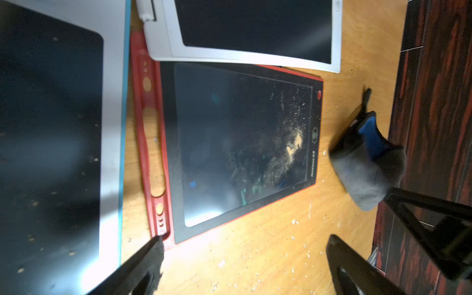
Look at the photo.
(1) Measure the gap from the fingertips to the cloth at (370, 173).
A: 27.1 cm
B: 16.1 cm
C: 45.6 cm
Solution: A
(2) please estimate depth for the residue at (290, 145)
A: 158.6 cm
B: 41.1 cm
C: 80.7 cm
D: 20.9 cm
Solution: D
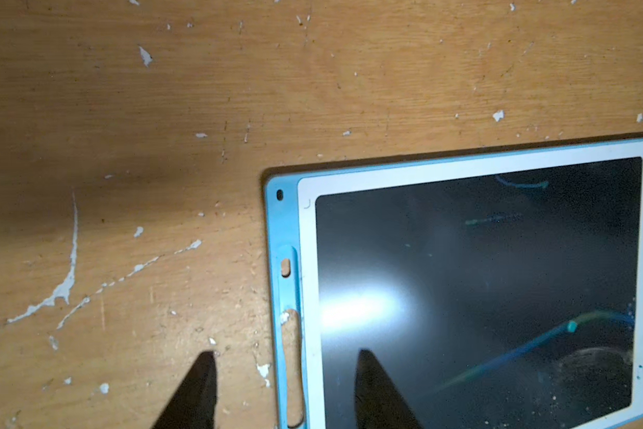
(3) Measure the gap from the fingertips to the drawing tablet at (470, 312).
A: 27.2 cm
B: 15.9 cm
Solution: B
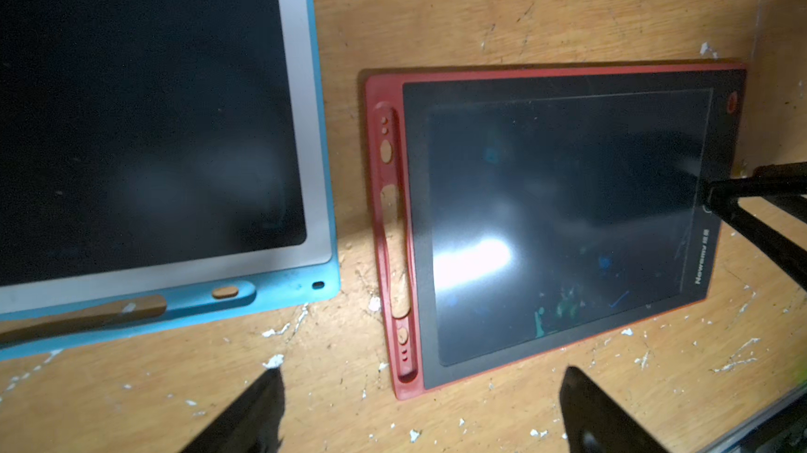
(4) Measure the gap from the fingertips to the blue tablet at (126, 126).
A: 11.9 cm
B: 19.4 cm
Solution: A
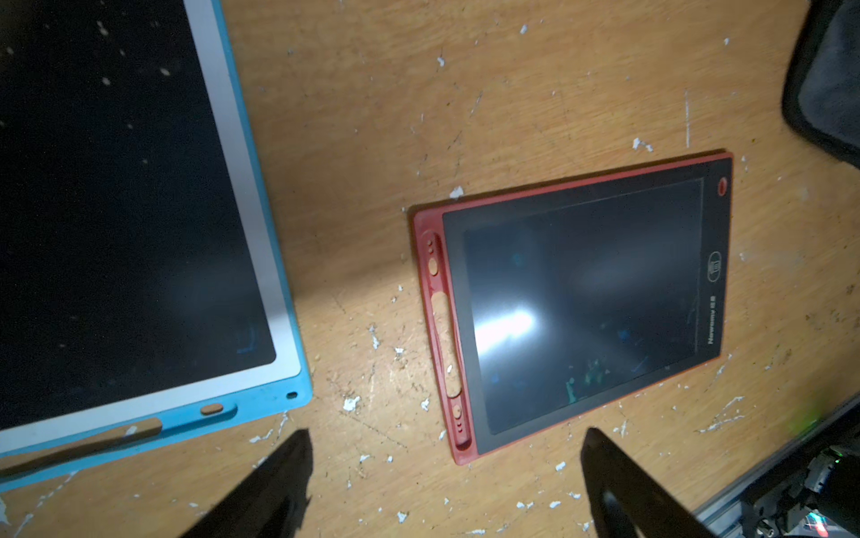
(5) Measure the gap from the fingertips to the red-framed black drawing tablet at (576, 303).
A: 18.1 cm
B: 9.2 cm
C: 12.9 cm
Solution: C
